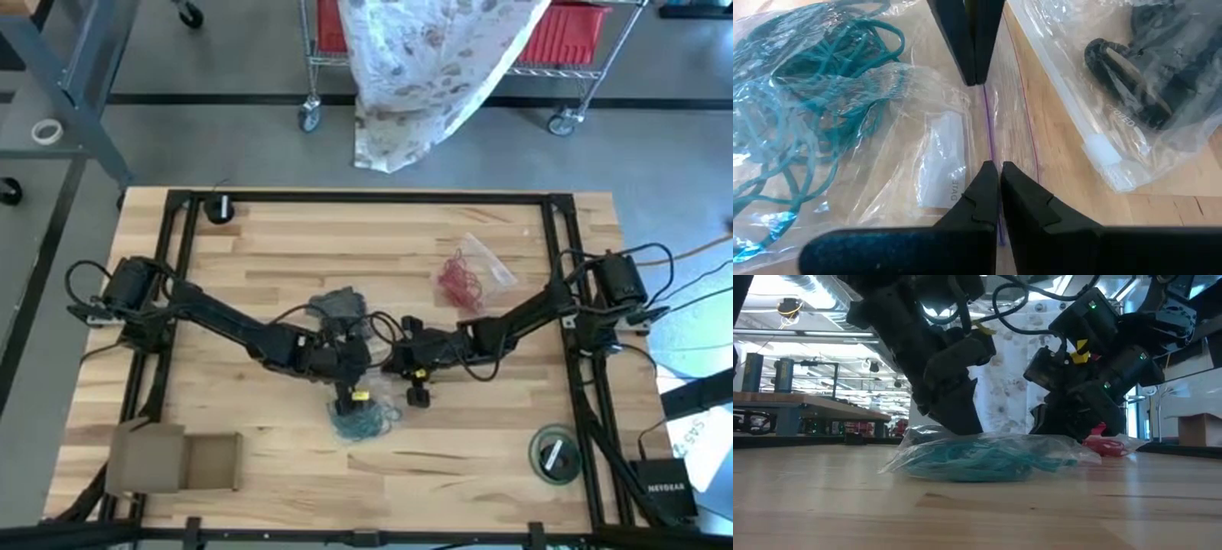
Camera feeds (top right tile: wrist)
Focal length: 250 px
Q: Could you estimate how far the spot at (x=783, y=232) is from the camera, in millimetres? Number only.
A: 107
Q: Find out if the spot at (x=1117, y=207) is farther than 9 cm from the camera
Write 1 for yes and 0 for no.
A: 1
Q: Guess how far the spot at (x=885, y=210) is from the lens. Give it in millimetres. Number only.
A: 114
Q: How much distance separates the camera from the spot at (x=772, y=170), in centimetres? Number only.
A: 11.5
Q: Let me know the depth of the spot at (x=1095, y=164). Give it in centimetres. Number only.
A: 12.0
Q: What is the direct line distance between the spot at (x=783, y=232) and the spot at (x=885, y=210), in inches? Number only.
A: 1.7
